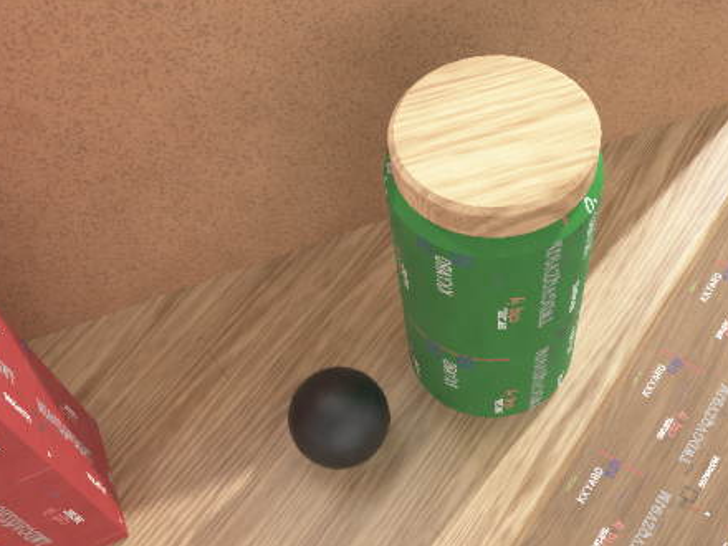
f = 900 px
The photo places the jar at 493,227 at a depth of 0.276 m.
The camera is separated from the ball at 338,417 by 0.357 m.
Relative to the camera, the spot at pixel 512,338 sits at a depth of 0.329 m.
